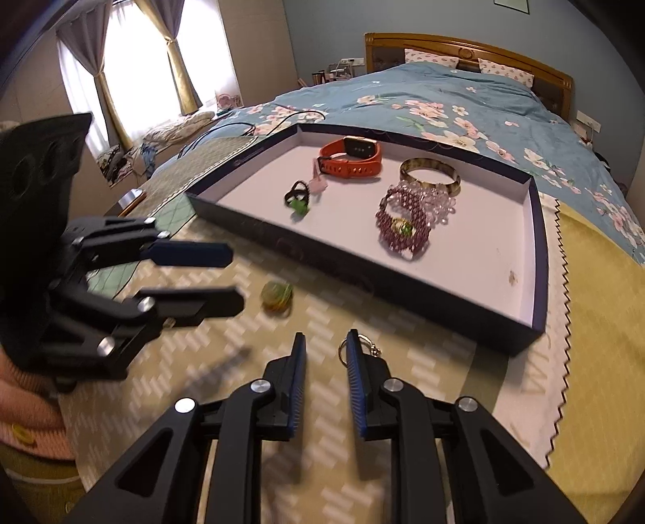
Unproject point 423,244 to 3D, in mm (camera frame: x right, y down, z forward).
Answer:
(69, -24, 160)

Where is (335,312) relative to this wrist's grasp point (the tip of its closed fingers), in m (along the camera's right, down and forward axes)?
(0.006, -0.017, 0.014)

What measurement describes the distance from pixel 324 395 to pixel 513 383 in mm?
105

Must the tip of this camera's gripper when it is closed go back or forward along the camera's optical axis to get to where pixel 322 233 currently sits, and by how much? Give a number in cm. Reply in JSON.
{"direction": "forward", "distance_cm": 5.6}

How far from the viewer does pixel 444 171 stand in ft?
0.726

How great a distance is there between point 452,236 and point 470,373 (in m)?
0.103

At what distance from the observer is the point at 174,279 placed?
178 millimetres

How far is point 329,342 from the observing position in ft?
0.434

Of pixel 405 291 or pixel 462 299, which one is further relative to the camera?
pixel 405 291

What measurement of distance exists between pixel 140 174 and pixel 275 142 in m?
1.947

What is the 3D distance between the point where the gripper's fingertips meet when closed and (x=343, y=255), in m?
0.050

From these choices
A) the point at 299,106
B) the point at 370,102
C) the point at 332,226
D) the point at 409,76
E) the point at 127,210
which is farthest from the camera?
the point at 409,76

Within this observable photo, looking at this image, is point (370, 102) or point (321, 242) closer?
point (321, 242)

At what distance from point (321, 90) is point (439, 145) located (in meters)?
1.157

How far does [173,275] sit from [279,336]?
11.6cm

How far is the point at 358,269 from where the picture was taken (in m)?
0.133

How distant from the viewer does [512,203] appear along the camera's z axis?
0.605ft

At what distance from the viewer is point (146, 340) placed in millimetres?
84

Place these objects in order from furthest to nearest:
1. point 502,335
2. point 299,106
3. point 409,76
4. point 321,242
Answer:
point 409,76 > point 299,106 > point 321,242 > point 502,335

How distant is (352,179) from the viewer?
0.228 meters

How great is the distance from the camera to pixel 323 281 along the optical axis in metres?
0.158

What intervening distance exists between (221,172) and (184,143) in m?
2.065

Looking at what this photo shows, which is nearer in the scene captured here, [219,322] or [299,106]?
[219,322]

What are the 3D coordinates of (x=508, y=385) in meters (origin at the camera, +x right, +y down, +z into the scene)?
(0.100, 0.057, 0.097)

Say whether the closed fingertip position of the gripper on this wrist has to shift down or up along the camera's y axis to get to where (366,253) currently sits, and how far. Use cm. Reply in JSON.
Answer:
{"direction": "up", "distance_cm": 5.4}

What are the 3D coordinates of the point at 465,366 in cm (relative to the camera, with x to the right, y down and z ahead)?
(7.5, 4.6, 11.0)

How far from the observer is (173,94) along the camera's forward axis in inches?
61.90
